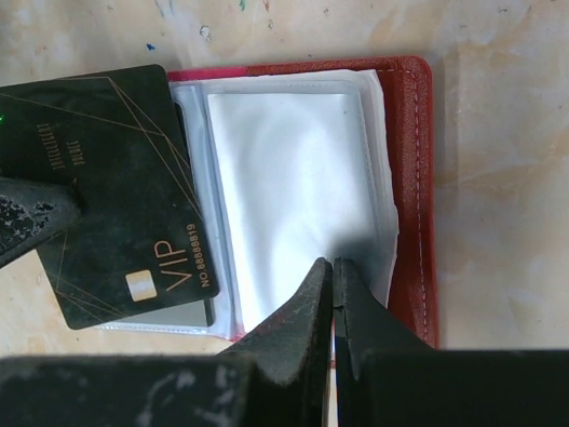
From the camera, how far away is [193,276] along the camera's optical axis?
175 millimetres

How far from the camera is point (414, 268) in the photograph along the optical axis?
0.448 feet

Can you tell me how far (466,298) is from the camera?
13.5 cm

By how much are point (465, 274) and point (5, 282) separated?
253 millimetres

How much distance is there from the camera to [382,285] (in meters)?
0.14

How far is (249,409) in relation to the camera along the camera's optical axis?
3.7cm

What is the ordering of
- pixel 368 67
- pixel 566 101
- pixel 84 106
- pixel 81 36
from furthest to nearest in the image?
pixel 81 36 → pixel 84 106 → pixel 368 67 → pixel 566 101

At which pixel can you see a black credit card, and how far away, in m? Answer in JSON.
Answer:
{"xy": [102, 194], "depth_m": 0.166}

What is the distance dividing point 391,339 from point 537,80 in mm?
75

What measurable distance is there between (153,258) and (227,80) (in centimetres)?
6.8

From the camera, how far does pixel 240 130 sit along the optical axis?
0.15m

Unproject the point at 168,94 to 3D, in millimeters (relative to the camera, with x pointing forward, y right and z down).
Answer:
(157, -37, -39)

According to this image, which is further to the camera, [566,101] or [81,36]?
[81,36]

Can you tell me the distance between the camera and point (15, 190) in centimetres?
15.1

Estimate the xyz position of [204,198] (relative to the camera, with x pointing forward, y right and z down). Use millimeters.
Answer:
(167, -27, -5)

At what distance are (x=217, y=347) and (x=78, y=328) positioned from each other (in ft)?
0.17

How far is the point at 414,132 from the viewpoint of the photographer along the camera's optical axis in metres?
0.12

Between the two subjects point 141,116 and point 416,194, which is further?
point 141,116
